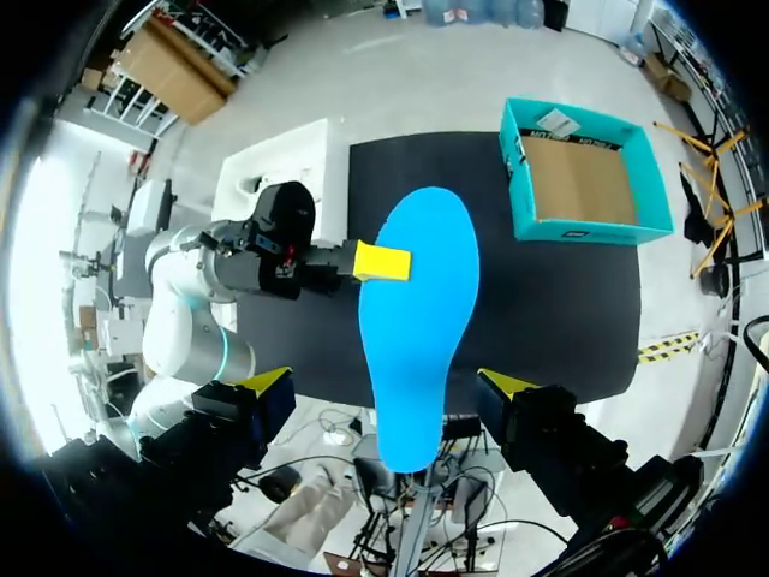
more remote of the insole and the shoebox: the shoebox
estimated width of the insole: 7.9 centimeters
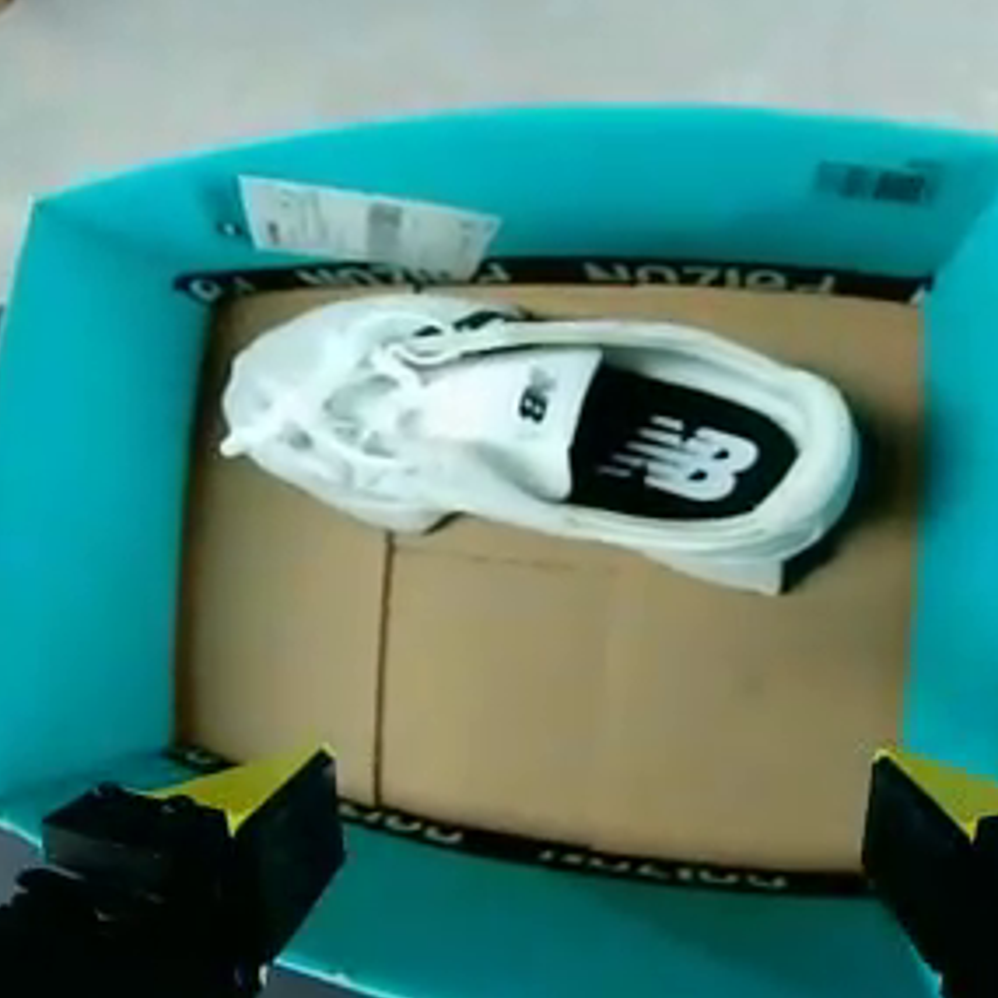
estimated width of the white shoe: 7.5 centimeters
